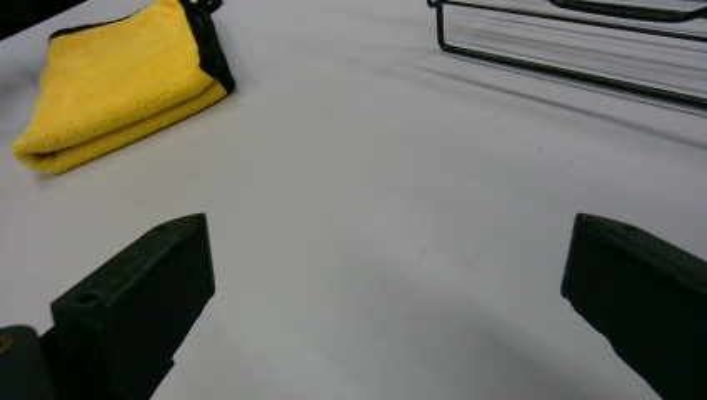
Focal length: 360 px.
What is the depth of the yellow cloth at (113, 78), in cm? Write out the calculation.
True size ~ 14.8 cm
Edge pixels: (32, 113), (215, 35)
Apparent size = sqrt((215 - 32)**2 + (113 - 35)**2) = 199 px
Distance from the camera = focal length * true size / apparent size = 360 * 14.8 / 199 = 26.8 cm
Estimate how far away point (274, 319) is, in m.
0.148
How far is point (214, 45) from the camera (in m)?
0.283
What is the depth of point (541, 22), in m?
0.247
